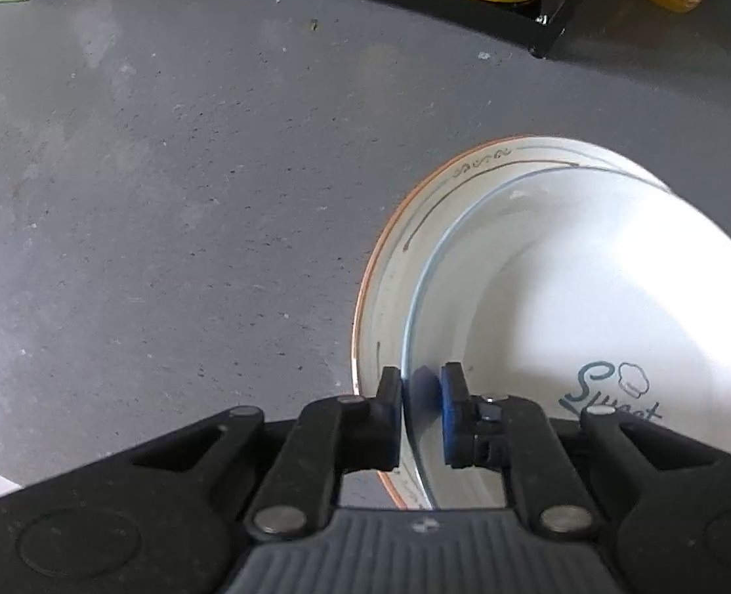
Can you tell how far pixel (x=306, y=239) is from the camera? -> 8.1in
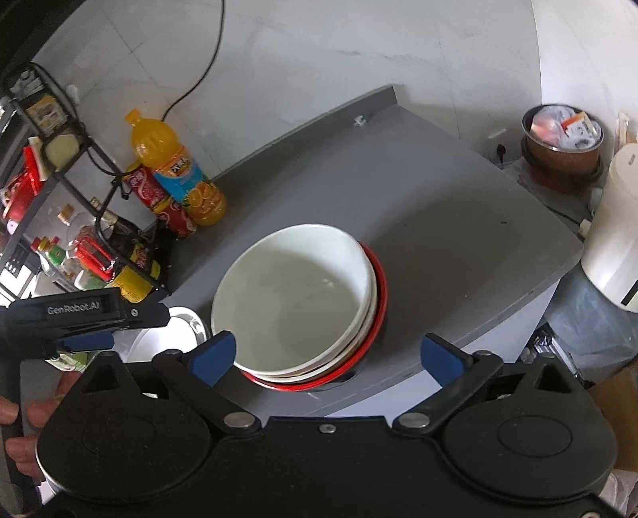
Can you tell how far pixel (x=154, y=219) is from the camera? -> 23.3in
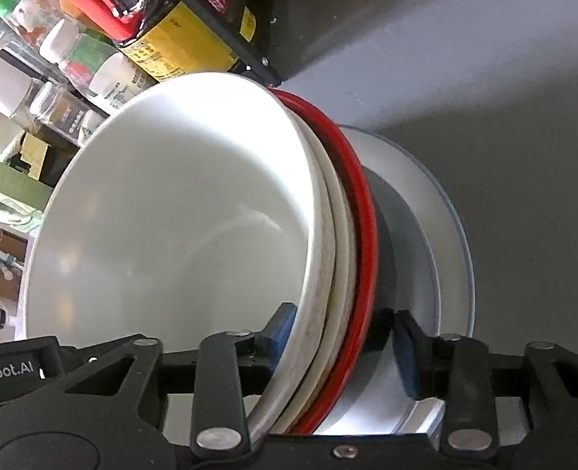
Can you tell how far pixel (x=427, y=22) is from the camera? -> 10.4in
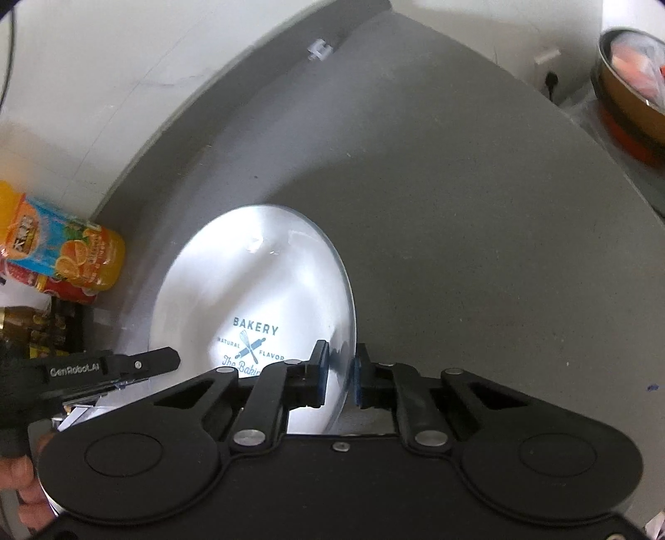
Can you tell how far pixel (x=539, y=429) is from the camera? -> 2.0in
